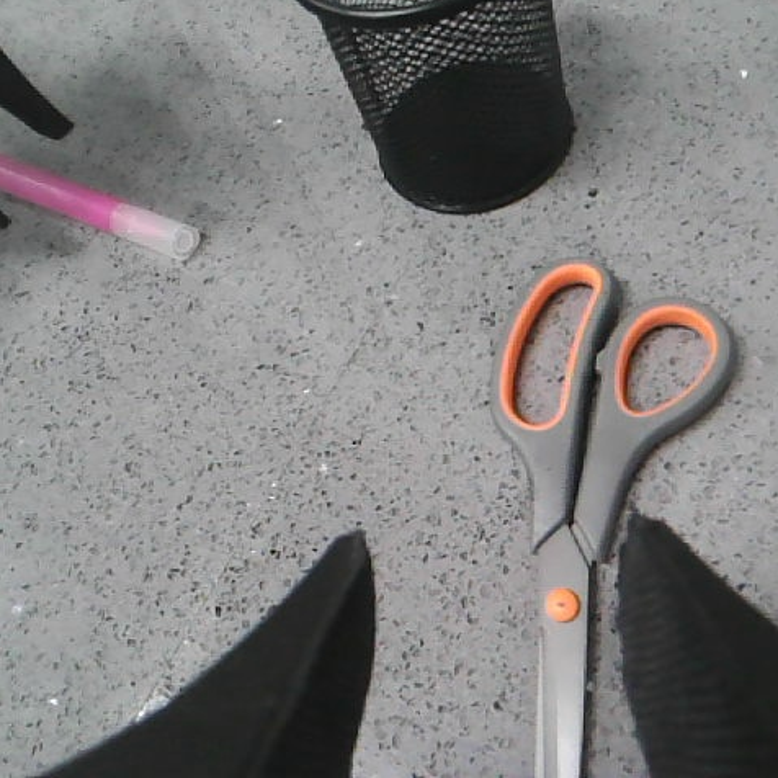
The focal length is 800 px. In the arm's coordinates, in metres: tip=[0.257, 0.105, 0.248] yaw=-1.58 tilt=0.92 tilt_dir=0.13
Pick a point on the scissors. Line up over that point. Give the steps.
Scissors: at (581, 437)
Spot straight below the gripper: (596, 717)
Offset right in the picture ≈ 0.004 m
Offset up in the picture ≈ 0.081 m
Picture right, in the arm's axes = (cos(yaw), sin(yaw)) = (cos(-1.58), sin(-1.58)) = (-0.009, -1.000)
Picture up, in the arm's axes = (-sin(yaw), cos(yaw)) = (1.000, -0.009)
Move = offset right · picture right + offset up · picture up = 0.004 · (-0.009, -1.000) + 0.081 · (1.000, -0.009) = (0.081, -0.005) m
Goal = tip + move = (0.257, 0.105) + (0.081, -0.005) = (0.338, 0.100) m
Distance to move = √(0.081² + (-0.005)²) = 0.081 m
Lined up before the move (within 0.02 m)? 0.081 ≥ 0.02, so no
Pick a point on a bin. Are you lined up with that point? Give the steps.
Bin: at (448, 92)
Spot straight below the gripper: (596, 717)
Offset right in the picture ≈ -0.026 m
Offset up in the picture ≈ 0.190 m
Picture right, in the arm's axes = (cos(yaw), sin(yaw)) = (cos(-1.58), sin(-1.58)) = (-0.009, -1.000)
Picture up, in the arm's axes = (-sin(yaw), cos(yaw)) = (1.000, -0.009)
Move = offset right · picture right + offset up · picture up = -0.026 · (-0.009, -1.000) + 0.190 · (1.000, -0.009) = (0.190, 0.024) m
Goal = tip + move = (0.257, 0.105) + (0.190, 0.024) = (0.447, 0.129) m
Distance to move = √(0.190² + 0.024²) = 0.192 m
Lined up (within 0.02 m)? 0.192 ≥ 0.02, so no
